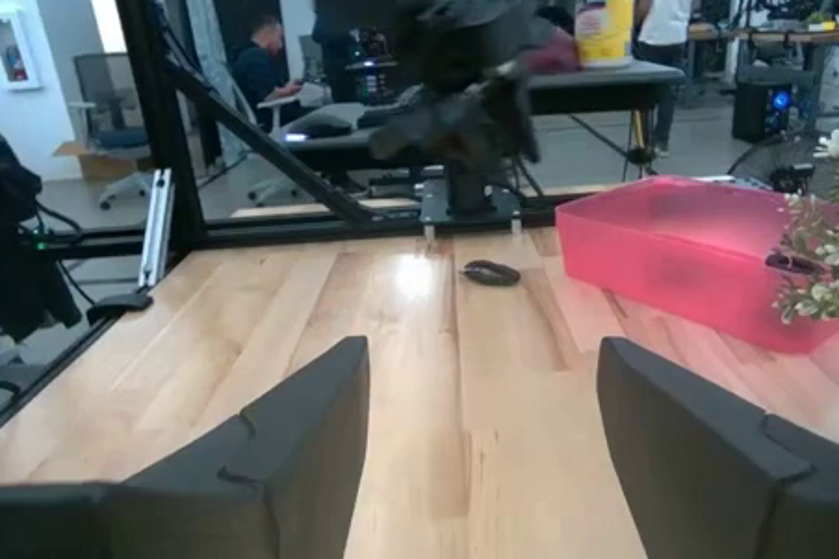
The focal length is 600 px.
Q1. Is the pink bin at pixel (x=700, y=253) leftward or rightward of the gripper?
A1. right

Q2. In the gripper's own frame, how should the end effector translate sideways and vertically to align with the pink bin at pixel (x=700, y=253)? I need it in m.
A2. right 0.198 meters, down 0.103 meters

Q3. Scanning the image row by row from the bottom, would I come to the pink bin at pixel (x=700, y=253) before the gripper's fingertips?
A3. no

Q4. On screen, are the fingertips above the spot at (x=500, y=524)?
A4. yes

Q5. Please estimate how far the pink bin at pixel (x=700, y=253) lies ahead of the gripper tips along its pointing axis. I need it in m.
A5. 0.345 meters

